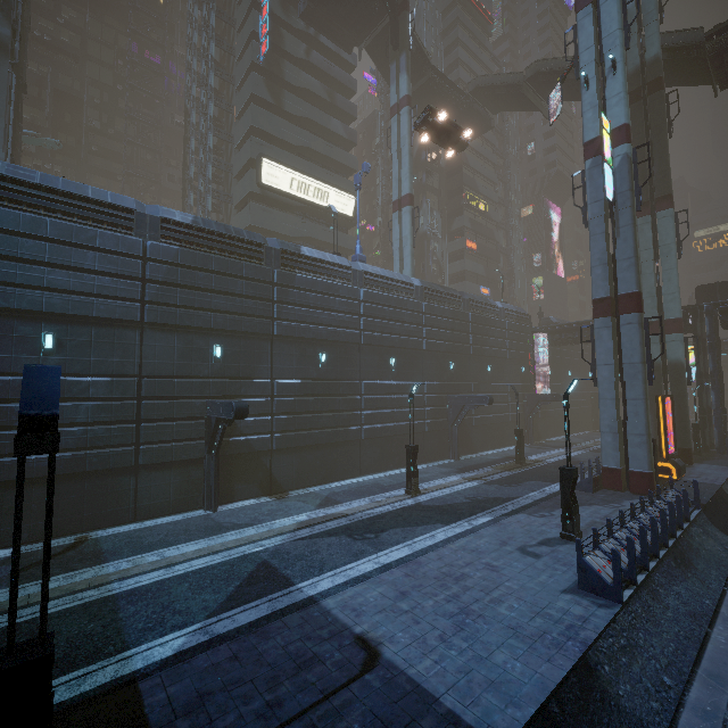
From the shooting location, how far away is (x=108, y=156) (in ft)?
158

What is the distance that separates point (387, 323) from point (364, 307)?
2161mm

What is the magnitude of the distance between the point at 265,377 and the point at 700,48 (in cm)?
3828

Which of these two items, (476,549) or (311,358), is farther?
(311,358)

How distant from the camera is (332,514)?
51.3 ft

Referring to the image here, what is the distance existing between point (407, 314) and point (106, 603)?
21.7 metres

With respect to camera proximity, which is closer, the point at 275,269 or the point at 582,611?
the point at 582,611

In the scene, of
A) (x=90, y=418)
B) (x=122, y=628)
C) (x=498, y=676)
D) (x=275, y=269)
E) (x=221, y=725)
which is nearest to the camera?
(x=221, y=725)

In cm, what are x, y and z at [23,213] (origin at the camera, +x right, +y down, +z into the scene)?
(-1242, -550, 1327)

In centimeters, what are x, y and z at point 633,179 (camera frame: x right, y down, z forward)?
(1407, -966, 1903)

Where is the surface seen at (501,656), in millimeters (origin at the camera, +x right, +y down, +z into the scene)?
(2724, 5821, 7234)

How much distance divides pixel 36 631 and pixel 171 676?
12.9 ft

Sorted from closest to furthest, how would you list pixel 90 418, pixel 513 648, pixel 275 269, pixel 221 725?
pixel 221 725 < pixel 513 648 < pixel 90 418 < pixel 275 269

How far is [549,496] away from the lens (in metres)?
18.1

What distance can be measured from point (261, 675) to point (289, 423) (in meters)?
13.2

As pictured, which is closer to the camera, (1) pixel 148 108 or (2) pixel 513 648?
(2) pixel 513 648

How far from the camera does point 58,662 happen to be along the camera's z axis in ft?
23.6

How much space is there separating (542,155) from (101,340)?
260 ft

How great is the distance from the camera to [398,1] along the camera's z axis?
33.1 m

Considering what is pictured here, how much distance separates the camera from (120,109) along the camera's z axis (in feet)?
162

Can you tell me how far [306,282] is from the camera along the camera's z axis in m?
20.8

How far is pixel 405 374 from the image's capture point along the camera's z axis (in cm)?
2583

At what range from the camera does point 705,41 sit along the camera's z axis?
26.1 m
